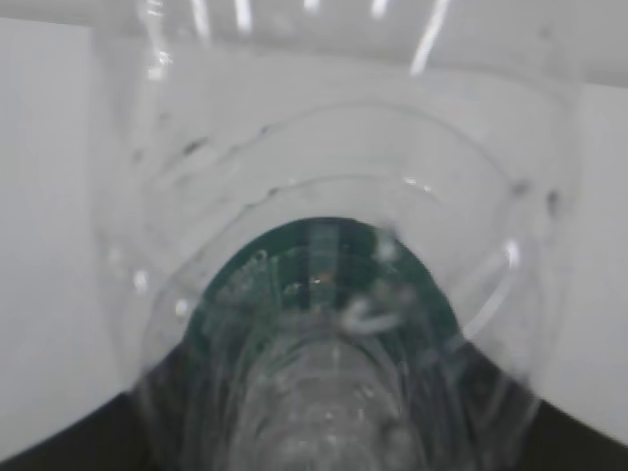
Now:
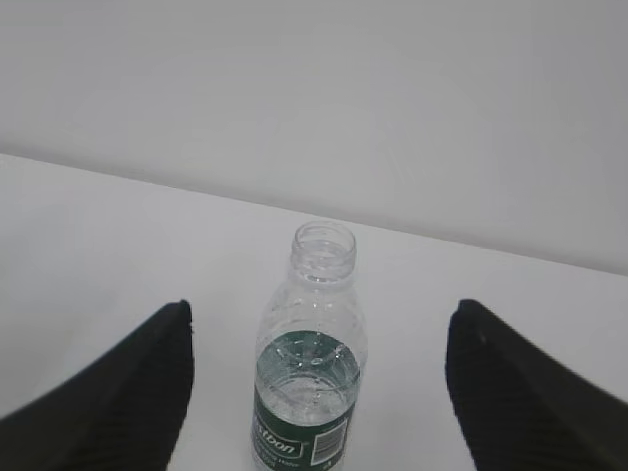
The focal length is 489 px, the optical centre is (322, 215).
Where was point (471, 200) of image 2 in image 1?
[592, 14]
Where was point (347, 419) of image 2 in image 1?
out of view
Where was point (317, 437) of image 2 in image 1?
out of view
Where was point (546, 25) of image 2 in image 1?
out of view
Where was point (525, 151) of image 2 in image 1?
out of view
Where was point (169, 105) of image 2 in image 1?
out of view
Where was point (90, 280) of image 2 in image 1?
out of view
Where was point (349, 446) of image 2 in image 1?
out of view
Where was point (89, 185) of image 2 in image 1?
out of view
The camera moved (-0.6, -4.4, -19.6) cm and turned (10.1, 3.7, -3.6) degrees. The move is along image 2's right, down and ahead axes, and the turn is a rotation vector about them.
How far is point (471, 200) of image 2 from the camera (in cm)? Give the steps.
In image 1: (592, 14)
Lens distortion: small
With the camera's turn undone = (592, 14) rotated by (-10.1, -3.7, 3.6) degrees = (548, 128)
Shift in x = 548 − 471 = 77 px
Pixels from centre = 548 − 322 = 226 px
Depth = (focal length × move right − pixels from centre × move ahead) / shift = (489 × (-0.6) − 226 × (-19.6)) / 77 = (-293.4 − (-4429.6)) / 77 = 4136.2 / 77 = 53.7 cm
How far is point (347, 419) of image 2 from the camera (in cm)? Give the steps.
In image 1: out of view, so can't triangulate
Depth ≈ 26.7 cm
